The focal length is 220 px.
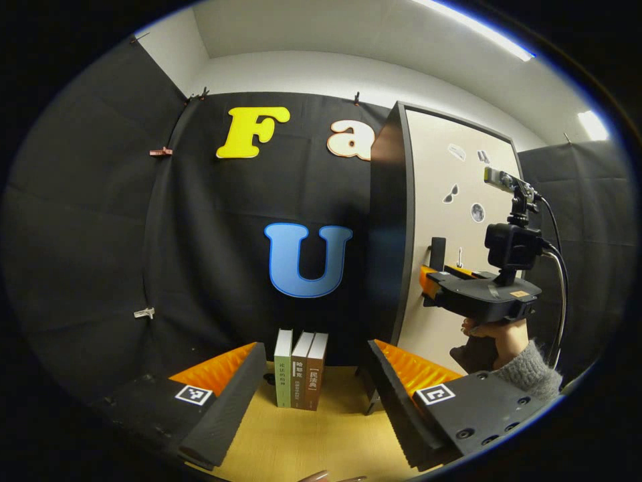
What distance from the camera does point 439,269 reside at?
345 mm

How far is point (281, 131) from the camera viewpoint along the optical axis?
76.5cm

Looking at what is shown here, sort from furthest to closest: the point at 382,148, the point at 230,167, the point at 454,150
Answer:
the point at 230,167 → the point at 382,148 → the point at 454,150

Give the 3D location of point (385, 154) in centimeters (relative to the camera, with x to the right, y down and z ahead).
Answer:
(17.8, -26.9, 52.4)

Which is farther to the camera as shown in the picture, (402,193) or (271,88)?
(271,88)

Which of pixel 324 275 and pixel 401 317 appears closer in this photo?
pixel 401 317

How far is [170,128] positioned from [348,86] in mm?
897

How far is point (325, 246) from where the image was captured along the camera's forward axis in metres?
0.810

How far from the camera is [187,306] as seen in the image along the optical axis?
2.200ft

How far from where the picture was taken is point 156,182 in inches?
22.91

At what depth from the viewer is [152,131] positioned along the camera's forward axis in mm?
488

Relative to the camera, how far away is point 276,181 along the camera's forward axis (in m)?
0.765

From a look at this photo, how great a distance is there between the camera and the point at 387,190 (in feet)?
1.672

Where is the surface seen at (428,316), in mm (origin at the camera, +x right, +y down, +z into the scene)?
(224, 177, 379)

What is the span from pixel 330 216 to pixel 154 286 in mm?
742

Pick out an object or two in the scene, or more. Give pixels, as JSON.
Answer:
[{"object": "desk", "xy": [303, 442]}]

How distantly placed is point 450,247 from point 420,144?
253 millimetres

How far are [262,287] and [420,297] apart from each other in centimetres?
56.8
